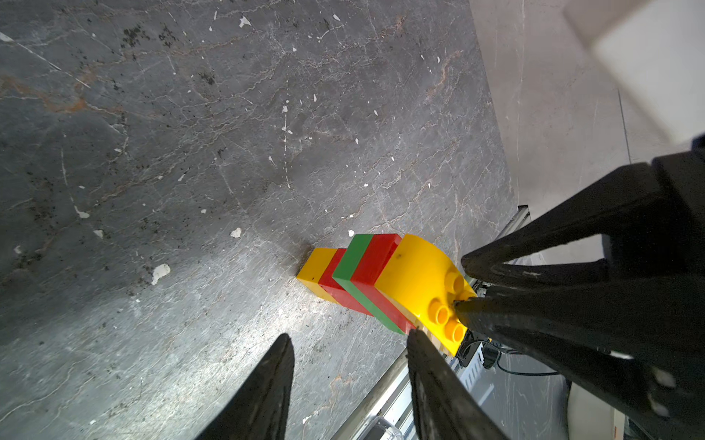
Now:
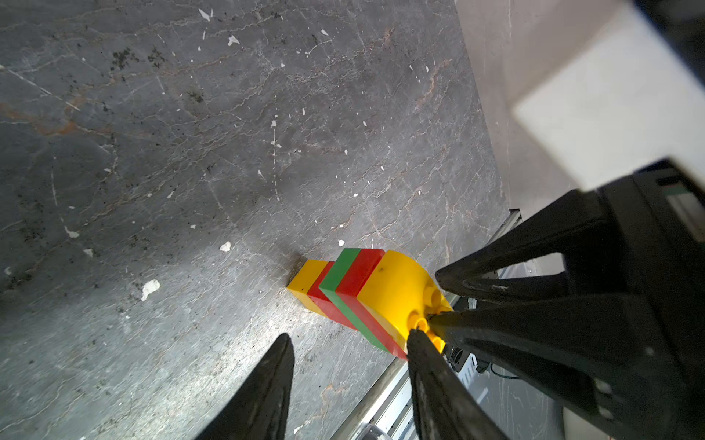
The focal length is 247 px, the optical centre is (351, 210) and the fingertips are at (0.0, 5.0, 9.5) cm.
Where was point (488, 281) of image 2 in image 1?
[519, 267]
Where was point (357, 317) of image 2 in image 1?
[373, 304]
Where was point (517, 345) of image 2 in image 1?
[557, 332]
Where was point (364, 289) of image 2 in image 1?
[381, 276]
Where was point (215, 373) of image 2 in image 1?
[225, 360]
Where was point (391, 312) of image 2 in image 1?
[410, 300]
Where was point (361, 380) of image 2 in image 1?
[369, 372]
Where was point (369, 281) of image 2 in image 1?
[386, 268]
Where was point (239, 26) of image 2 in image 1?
[251, 7]
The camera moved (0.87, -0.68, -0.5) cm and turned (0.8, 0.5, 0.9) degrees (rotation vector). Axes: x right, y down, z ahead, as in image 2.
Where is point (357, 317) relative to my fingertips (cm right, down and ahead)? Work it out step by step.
Match in image 1: (373, 304)
Lens distortion: small
Without the rotation = (373, 304) rotated by (-0.8, -0.5, -0.9) degrees = (372, 308)
Disparity in x = 372 - 357 = 15 px
Pixels from centre = 372 - 351 = 21 px
Depth = (focal length * move right - pixels from centre * move ahead) / disparity = (247 * 0.87 - 21 * (-0.5)) / 15 = (214.89 - (-10.5)) / 15 = 225.39 / 15 = 15.0 cm
Right of the camera: about 0.4 cm
Down from the camera: about 6.1 cm
From the fingertips = (right, down, depth) - fingertips = (0.4, 6.1, 15.0) - (0.0, 5.0, 9.5) = (0.4, 1.1, 5.5) cm
If I closed now, would that point be between the fingertips? no
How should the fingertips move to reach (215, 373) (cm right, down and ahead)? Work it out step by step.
Match in image 1: (225, 360)
Lens distortion: small
Without the rotation = (225, 360) rotated by (-0.8, -0.5, -0.9) degrees = (224, 367)
Disparity in x = 224 - 215 = 9 px, too small to triangulate
Estimated depth: about 18.2 cm
Right of the camera: about -10.1 cm
Down from the camera: about 11.3 cm
From the fingertips = (right, down, depth) - fingertips = (-10.1, 11.3, 18.2) - (0.0, 5.0, 9.5) = (-10.1, 6.3, 8.7) cm
If I closed now, would that point be between the fingertips? no
